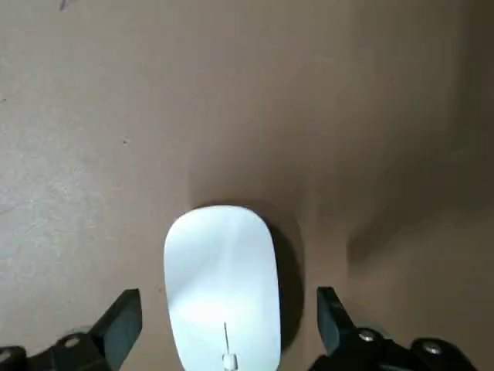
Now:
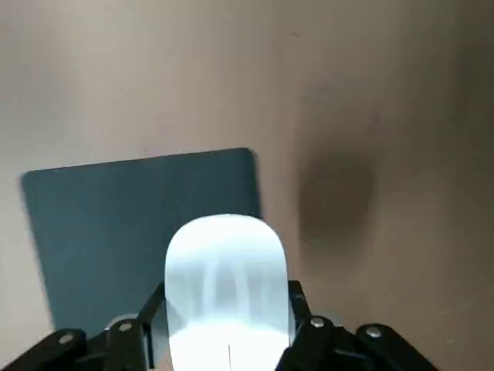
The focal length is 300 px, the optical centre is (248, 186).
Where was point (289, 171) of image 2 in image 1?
out of view
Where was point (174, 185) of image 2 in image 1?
out of view
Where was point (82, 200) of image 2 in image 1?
out of view
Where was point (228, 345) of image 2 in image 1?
moved
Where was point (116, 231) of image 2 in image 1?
out of view
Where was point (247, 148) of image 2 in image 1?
out of view
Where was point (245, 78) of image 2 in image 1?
out of view
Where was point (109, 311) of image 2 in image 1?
out of view
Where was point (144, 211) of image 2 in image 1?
out of view
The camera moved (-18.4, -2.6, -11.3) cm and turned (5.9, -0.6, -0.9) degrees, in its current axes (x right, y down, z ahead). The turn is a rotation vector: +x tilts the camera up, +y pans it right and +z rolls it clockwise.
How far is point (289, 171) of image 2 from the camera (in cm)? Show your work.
In image 1: out of view, so can't triangulate
Depth ≈ 25.9 cm
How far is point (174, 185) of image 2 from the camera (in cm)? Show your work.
In image 1: out of view, so can't triangulate
Depth ≈ 26.0 cm
